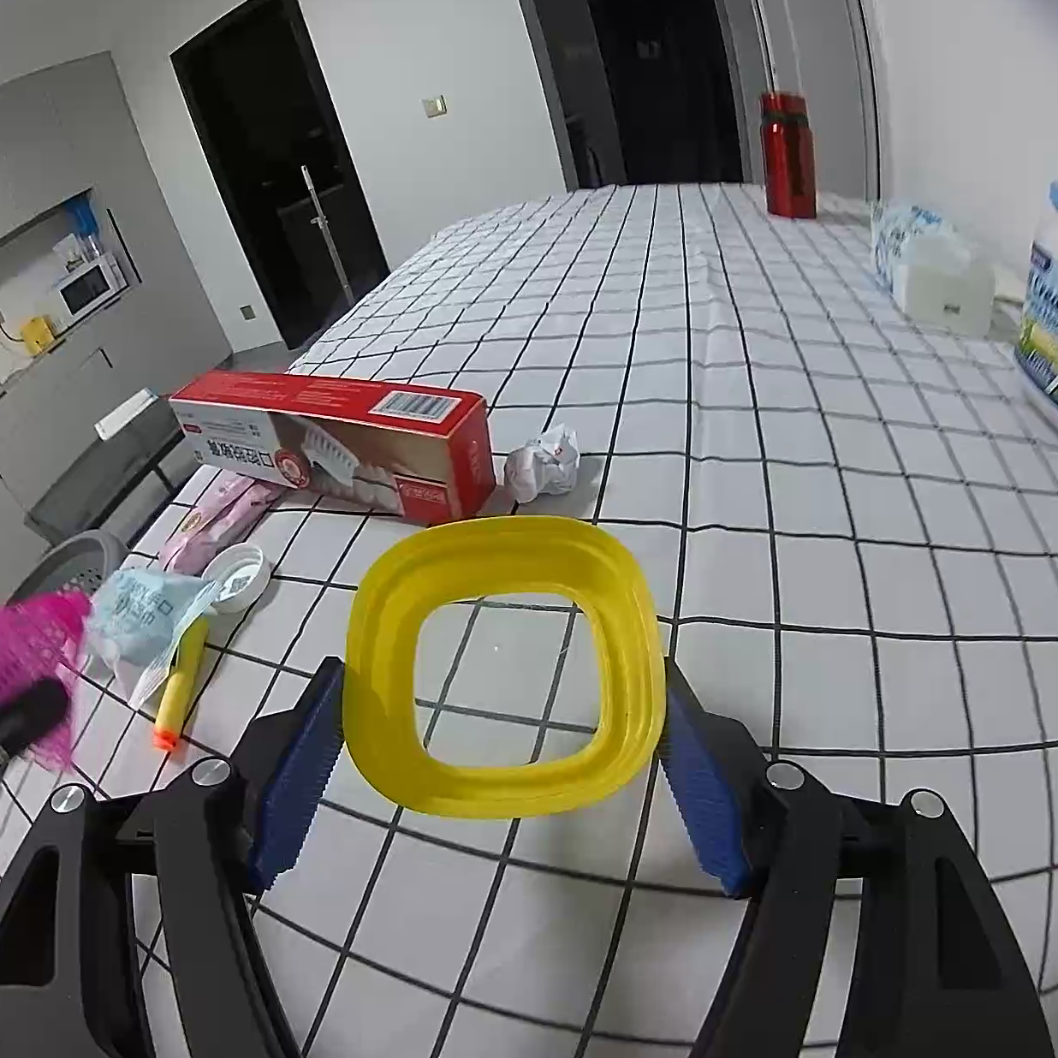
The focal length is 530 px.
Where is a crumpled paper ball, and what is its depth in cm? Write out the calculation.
Position in the image: (541, 471)
Opposite edges: (504, 473), (579, 455)
Span in pixels = √((579 - 504)² + (473 - 455)²) = 77 px
True span ≈ 3.5 cm
Distance = focal length × true span / span in pixels = 530 × 3.5 / 77 = 24.1 cm
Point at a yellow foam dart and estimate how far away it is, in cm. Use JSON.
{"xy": [183, 685], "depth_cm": 20.0}
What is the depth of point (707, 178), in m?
2.621
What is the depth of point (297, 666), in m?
0.206
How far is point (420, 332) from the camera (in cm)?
42.7
